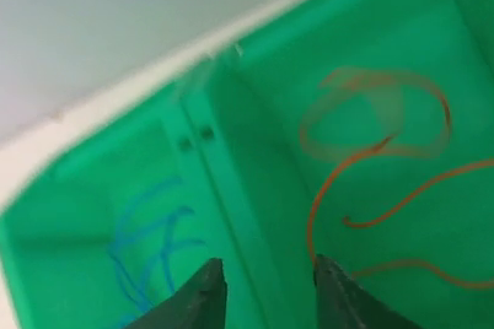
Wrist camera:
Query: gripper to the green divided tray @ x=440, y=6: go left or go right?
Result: Right.
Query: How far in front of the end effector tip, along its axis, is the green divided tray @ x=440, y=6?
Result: Roughly 12.9 cm.
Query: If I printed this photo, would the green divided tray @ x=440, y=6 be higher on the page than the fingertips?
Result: Yes.
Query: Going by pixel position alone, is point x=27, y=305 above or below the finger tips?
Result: Below.
